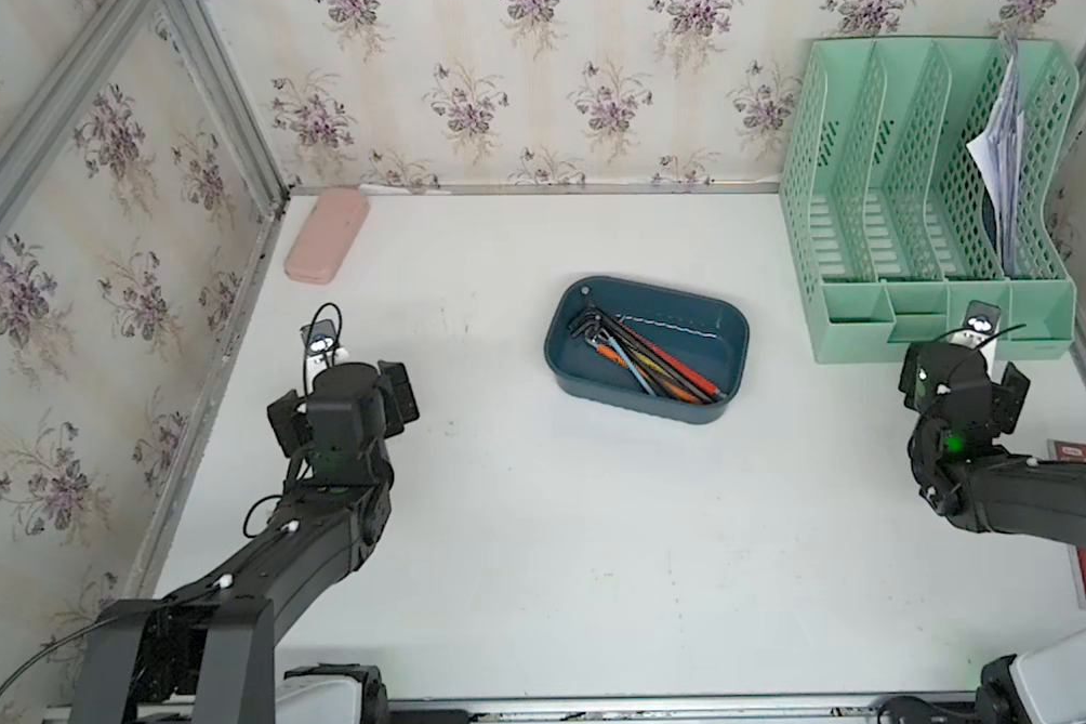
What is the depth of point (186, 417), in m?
1.032
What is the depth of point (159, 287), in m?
0.980
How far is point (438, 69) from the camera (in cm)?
111.3
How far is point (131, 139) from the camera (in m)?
0.931
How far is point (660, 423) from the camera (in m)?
0.977
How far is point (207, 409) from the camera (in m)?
1.039
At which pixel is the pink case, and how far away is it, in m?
(335, 219), 1.157 m
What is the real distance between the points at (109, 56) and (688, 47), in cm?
68.9
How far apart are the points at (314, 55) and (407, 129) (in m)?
0.167
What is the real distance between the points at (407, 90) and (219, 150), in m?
0.278
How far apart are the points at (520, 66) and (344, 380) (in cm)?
56.4
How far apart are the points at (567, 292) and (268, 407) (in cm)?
37.8
